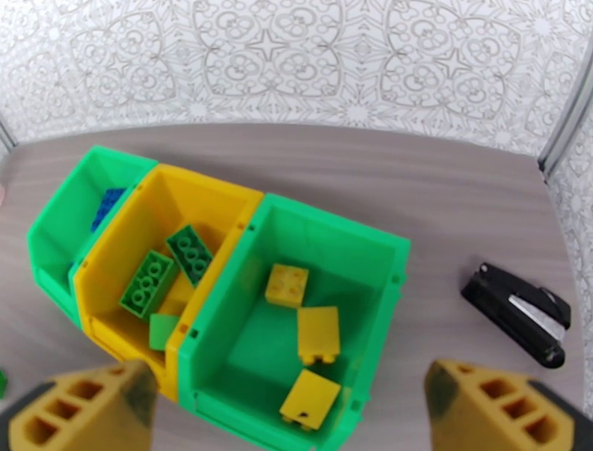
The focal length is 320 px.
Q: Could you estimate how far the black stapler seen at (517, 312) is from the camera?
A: 8.9 inches
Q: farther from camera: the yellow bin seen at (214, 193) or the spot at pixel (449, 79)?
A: The spot at pixel (449, 79)
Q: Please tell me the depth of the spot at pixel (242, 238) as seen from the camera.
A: 9.0 inches
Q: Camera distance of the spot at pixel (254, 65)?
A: 14.9 inches
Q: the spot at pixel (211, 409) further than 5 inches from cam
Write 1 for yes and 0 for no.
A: 1
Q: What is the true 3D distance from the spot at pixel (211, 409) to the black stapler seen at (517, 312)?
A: 11.0 inches
